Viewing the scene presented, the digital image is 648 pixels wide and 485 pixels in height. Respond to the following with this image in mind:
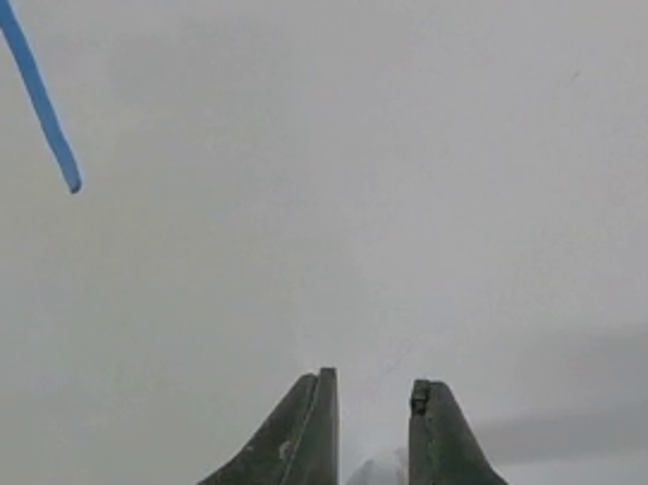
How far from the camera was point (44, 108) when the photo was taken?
18.1cm

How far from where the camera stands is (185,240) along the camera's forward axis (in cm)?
18.7

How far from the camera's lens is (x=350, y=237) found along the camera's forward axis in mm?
190

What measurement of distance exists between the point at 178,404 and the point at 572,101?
0.09m

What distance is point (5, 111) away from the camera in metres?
0.18

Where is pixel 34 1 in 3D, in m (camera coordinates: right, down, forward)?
(-0.048, -0.040, 0.179)

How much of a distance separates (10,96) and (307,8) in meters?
0.05

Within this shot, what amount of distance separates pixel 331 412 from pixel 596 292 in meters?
0.08

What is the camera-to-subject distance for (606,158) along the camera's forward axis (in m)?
0.19

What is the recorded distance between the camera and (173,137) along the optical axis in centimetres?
18.4

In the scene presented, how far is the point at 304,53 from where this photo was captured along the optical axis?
18.4cm

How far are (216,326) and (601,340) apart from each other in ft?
0.24

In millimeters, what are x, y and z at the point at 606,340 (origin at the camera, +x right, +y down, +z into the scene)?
(55, 19, 198)

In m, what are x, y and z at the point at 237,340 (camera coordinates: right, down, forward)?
(-0.015, 0.018, 0.191)

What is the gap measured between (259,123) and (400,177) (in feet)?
0.09

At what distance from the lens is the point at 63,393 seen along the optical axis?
0.19m

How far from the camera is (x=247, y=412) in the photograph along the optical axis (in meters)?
0.19
